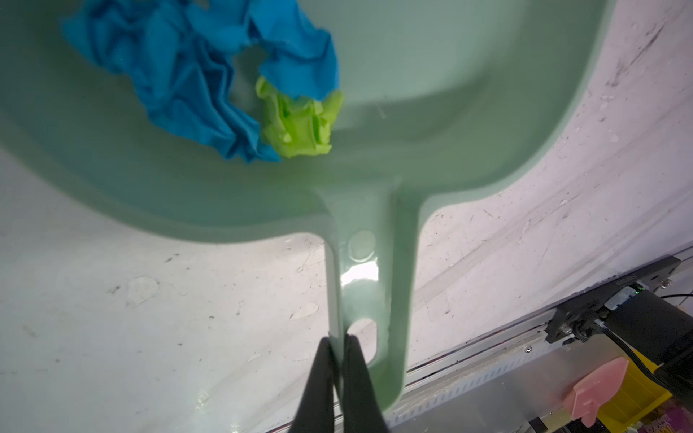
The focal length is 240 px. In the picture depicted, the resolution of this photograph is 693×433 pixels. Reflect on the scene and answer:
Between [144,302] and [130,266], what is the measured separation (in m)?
0.02

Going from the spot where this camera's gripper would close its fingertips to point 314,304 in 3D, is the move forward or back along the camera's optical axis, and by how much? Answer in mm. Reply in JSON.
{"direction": "forward", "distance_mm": 59}

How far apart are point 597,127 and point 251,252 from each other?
0.718 ft

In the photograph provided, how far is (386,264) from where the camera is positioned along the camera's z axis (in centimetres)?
8.2

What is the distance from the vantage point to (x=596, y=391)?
0.56 m

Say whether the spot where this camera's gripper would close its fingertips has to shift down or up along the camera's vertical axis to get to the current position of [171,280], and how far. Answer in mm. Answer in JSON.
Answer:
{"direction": "up", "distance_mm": 22}

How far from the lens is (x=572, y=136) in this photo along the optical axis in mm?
151

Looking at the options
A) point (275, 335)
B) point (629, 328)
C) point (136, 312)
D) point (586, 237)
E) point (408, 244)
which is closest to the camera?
point (408, 244)

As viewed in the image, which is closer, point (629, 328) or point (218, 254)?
point (218, 254)

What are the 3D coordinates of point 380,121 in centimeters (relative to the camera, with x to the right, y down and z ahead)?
(1.5, -3.2, 9.0)

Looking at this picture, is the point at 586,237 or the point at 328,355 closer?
the point at 328,355

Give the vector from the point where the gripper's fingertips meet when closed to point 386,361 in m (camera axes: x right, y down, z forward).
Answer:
(0.019, 0.003, 0.001)

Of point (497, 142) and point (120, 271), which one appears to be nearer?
point (497, 142)

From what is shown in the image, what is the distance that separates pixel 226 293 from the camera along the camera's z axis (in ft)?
0.42

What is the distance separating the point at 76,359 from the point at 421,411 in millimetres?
349

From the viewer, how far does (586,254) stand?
0.785ft

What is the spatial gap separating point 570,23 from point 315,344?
0.19m

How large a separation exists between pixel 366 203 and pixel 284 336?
12.3 centimetres

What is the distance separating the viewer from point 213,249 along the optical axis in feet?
0.37

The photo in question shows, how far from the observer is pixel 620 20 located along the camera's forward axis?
0.395 ft

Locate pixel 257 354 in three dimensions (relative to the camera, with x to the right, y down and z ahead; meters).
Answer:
(-0.054, 0.086, 0.159)

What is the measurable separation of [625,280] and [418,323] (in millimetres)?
309

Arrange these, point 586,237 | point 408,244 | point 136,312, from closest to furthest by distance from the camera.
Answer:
point 408,244 → point 136,312 → point 586,237

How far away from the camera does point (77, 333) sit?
11.3 cm

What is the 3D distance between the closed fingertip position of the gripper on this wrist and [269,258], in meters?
0.06

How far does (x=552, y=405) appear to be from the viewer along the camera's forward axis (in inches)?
22.36

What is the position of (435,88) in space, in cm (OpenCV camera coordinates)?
(3.5, -4.3, 9.0)
